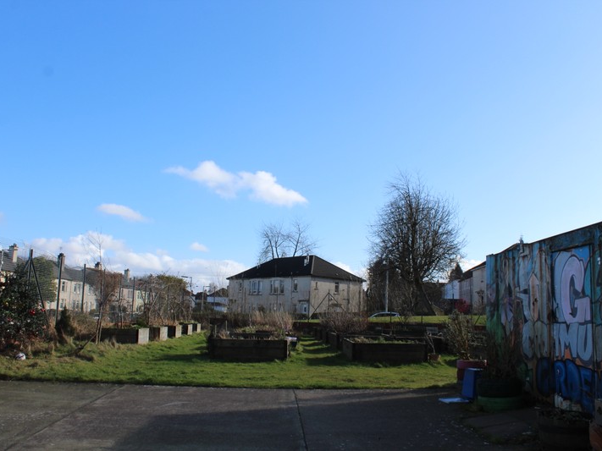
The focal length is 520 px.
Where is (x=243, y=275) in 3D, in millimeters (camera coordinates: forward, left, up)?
(64509, 7174, -6238)

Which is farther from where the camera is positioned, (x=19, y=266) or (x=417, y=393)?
(x=19, y=266)

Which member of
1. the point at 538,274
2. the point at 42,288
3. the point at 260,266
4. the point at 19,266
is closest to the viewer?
the point at 538,274

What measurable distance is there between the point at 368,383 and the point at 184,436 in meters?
5.18

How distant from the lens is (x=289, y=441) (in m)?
6.28

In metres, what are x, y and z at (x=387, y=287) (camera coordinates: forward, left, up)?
(40.71, -6.75, -4.85)

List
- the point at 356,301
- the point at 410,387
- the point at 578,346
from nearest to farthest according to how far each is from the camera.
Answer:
the point at 578,346, the point at 410,387, the point at 356,301

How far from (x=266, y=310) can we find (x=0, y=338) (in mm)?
18582

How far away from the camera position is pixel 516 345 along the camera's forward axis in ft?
30.2

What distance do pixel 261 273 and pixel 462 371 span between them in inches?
2118

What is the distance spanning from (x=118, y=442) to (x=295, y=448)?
6.88ft

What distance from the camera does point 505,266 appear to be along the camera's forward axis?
10006mm

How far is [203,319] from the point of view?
29937 millimetres

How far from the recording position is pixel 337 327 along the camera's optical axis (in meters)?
19.2

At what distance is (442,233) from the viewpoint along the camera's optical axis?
40.8 metres

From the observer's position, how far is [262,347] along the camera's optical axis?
1409 cm

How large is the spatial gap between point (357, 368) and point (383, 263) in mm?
29895

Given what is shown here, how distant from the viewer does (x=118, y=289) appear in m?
18.1

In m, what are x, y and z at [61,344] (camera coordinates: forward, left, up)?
(13.88, 6.46, -3.22)

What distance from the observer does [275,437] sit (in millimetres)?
6467

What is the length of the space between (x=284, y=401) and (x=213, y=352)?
570 cm

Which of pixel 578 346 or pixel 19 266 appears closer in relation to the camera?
pixel 578 346

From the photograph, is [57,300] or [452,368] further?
[57,300]
